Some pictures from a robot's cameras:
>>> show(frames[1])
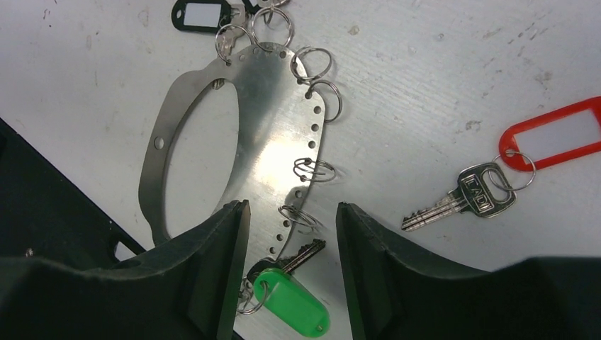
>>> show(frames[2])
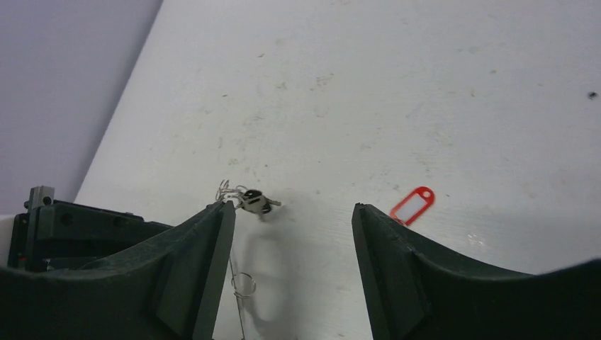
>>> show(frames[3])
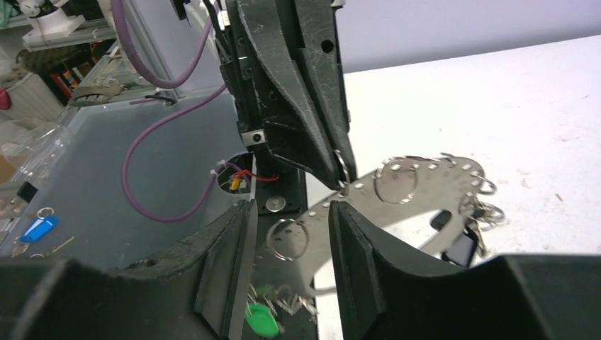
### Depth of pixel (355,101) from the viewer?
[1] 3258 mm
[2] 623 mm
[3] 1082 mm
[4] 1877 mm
[2]

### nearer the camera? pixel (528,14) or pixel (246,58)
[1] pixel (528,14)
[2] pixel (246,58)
[2]

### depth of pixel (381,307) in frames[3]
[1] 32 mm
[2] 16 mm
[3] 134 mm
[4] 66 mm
[4]

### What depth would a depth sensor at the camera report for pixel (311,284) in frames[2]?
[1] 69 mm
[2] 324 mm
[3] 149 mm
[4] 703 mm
[2]

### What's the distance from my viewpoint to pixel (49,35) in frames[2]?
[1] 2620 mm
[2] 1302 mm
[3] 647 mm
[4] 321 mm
[3]

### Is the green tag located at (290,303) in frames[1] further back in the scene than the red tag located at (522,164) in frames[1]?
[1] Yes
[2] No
[1]

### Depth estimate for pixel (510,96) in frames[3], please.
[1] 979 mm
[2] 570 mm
[2]

